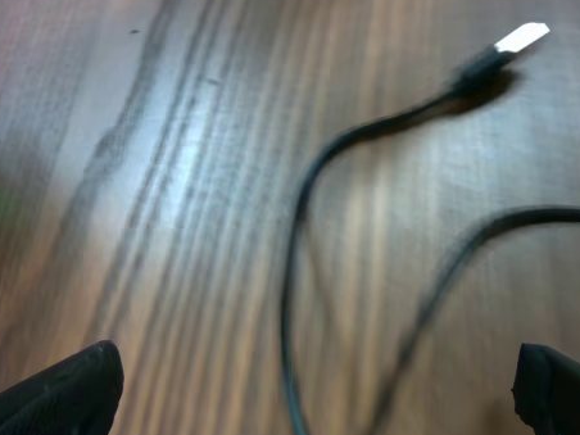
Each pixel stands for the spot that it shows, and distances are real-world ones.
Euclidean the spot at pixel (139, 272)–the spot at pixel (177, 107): 3 in.
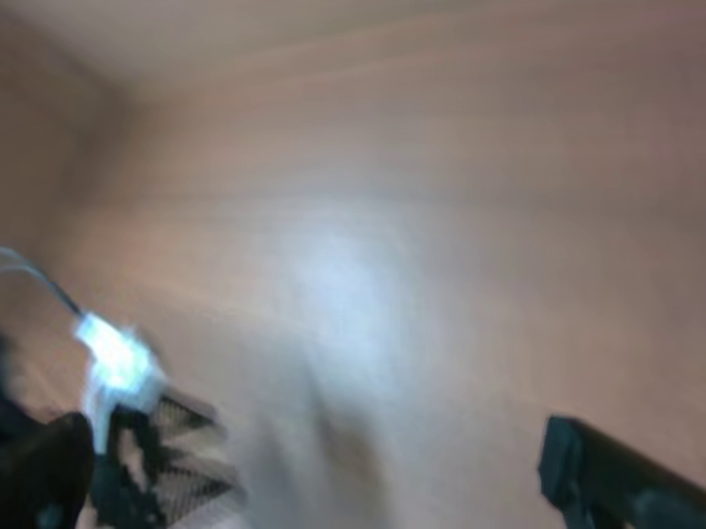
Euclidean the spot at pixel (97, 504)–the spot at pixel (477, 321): 12 in.
